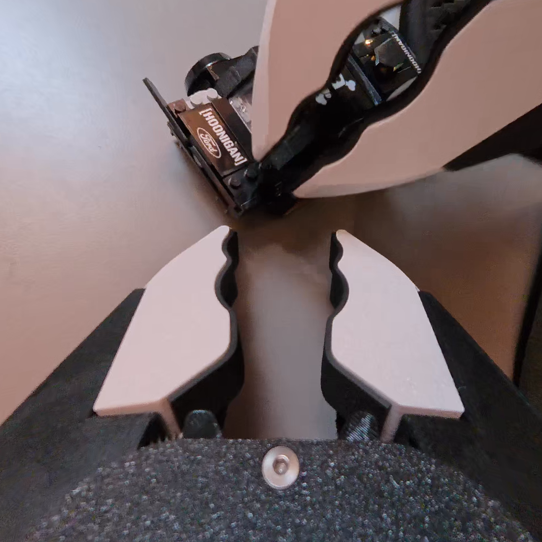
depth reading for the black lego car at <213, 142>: 12.7 cm
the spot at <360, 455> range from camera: 5.2 cm
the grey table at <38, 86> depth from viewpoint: 14.0 cm
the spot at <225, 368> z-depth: 7.2 cm
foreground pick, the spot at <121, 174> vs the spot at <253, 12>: the spot at <121, 174>
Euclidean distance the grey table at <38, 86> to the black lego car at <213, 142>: 8.7 cm
